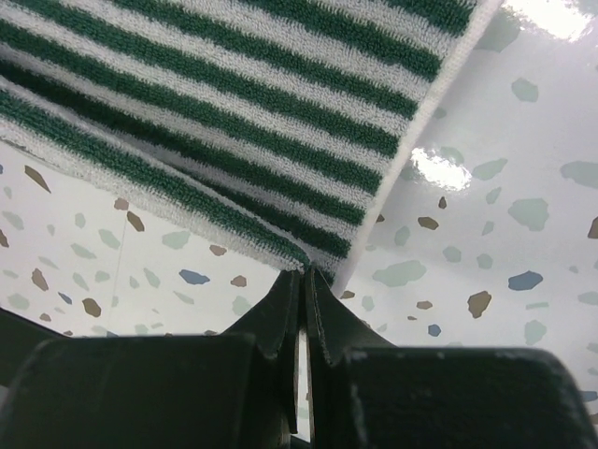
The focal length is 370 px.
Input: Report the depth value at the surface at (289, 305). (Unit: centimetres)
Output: 10 cm
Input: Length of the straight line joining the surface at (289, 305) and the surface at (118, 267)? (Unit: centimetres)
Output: 18 cm
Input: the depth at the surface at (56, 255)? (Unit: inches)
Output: 10 in
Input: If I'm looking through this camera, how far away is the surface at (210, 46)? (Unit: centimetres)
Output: 15 cm
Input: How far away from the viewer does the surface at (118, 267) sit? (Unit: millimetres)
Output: 238 mm
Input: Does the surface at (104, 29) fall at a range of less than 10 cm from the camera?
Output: no
